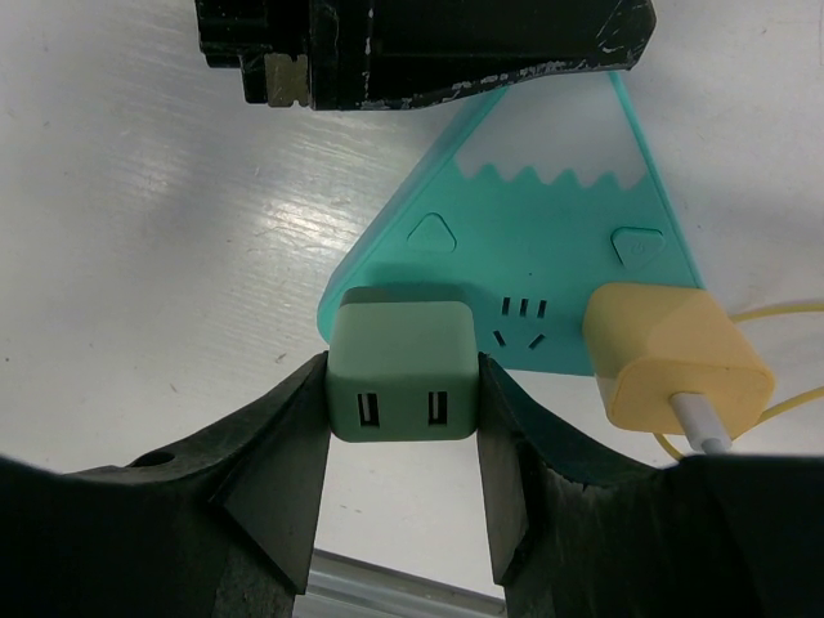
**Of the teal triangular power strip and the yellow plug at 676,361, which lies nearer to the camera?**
The yellow plug.

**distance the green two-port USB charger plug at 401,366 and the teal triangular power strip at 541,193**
6.8 cm.

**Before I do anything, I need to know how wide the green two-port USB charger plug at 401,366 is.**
3.9 cm.

